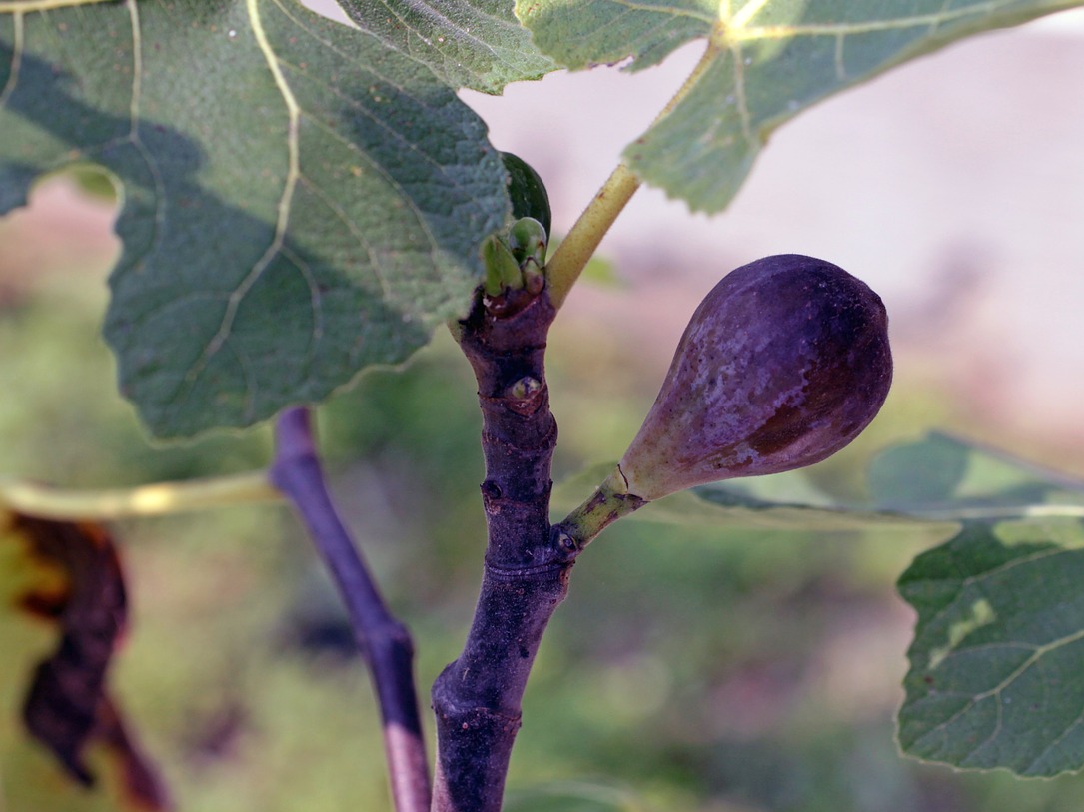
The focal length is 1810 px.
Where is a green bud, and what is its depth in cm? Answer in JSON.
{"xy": [526, 191], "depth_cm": 31.2}
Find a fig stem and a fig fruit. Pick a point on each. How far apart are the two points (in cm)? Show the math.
Fig stem: pixel (607, 204), depth ≈ 29.4 cm
Fig fruit: pixel (765, 378), depth ≈ 29.5 cm
Difference in the image plane ≈ 3.8 cm
Depth difference = 29.5 − 29.4 = 0.1 cm
Distance = √(difference in the image plane² + depth difference²) = √(3.8² + 0.1²) = 3.8 cm
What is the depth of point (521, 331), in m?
0.287
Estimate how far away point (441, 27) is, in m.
0.323
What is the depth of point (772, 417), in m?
0.298
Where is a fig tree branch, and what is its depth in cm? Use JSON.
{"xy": [508, 570], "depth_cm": 29.7}
